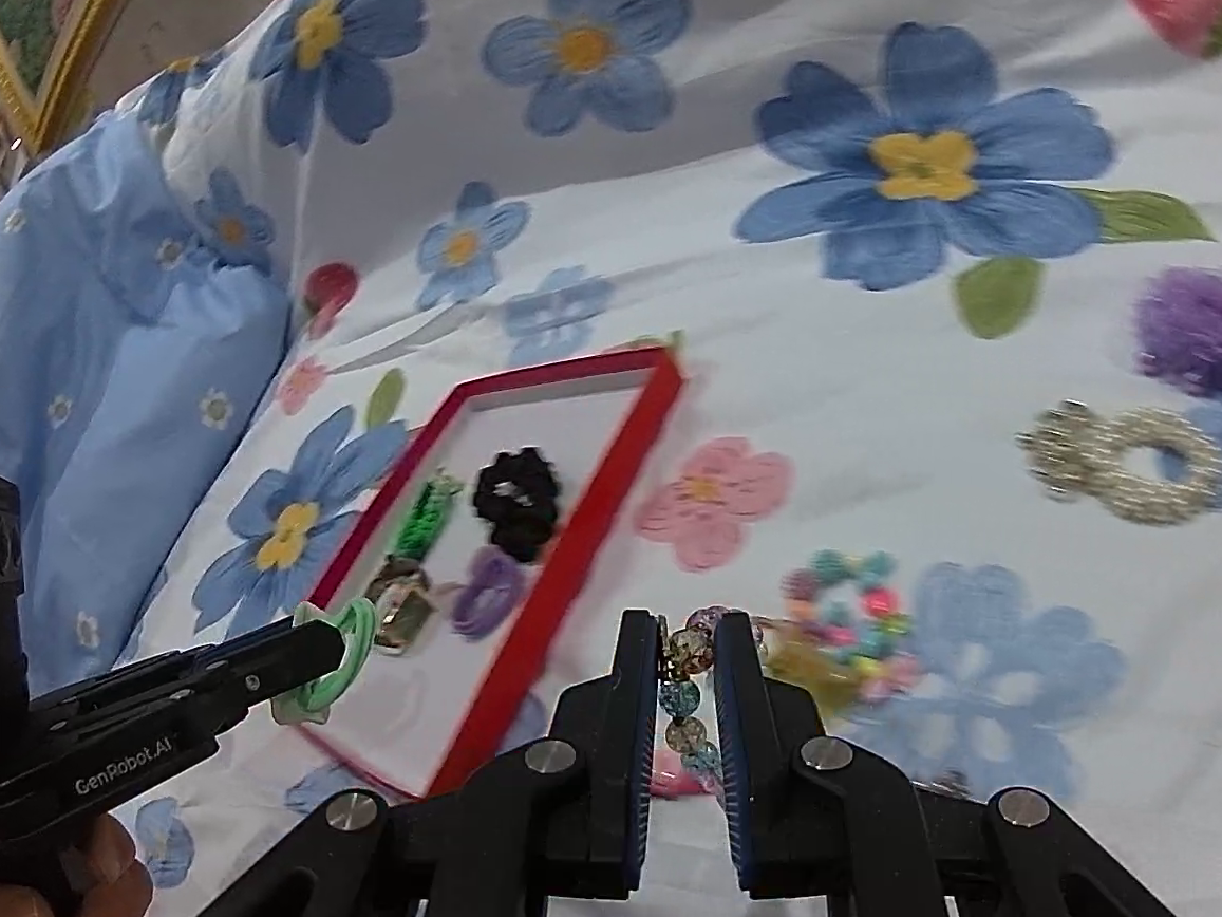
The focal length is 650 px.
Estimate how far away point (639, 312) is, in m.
0.46
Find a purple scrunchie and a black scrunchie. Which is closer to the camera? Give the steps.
Purple scrunchie: pixel (491, 593), depth: about 33.1 cm
Black scrunchie: pixel (514, 492), depth: about 38.3 cm
Comparison: 33.1 < 38.3
Answer: purple scrunchie
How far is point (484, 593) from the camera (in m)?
0.33
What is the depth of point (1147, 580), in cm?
19.0
